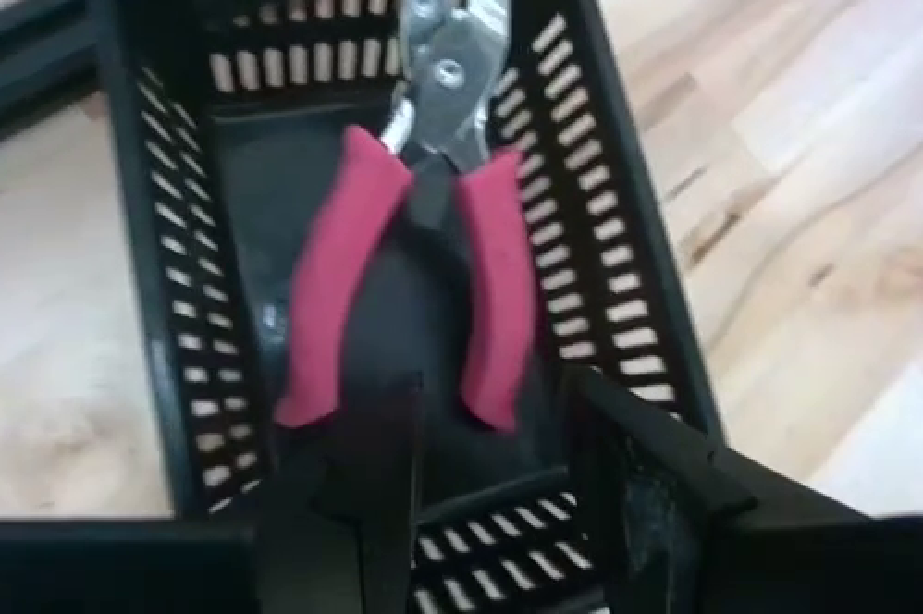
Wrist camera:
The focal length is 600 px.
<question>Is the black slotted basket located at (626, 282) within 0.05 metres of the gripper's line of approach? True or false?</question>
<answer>True.</answer>
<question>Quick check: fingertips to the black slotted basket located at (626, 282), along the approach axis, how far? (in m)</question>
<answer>0.048</answer>
